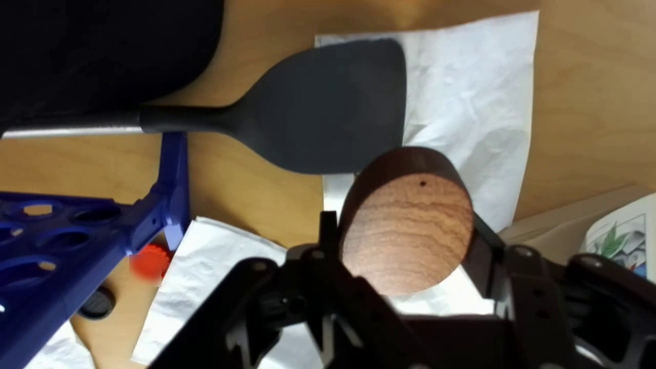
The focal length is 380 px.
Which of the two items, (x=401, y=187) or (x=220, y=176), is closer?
(x=401, y=187)

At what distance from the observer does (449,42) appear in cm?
25.8

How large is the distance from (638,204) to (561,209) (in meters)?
0.054

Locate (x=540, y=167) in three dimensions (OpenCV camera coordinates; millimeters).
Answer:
(170, -16, 304)

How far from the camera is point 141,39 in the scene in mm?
229

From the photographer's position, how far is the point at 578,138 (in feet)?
0.973

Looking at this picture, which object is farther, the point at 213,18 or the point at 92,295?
the point at 92,295

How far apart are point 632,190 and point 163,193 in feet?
1.188

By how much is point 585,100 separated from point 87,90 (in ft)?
1.142

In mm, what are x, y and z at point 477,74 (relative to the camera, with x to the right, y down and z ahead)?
(105, -80, 267)

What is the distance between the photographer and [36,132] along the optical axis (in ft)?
0.806

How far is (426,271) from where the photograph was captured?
155 mm

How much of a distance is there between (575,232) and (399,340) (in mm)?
281

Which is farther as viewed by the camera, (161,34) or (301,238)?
(301,238)

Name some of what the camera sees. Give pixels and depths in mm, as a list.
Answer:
- table (595, 102): 288 mm

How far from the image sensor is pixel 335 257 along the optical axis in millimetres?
123

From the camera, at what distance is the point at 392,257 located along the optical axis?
0.488 feet

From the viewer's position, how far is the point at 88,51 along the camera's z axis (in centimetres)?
22.0
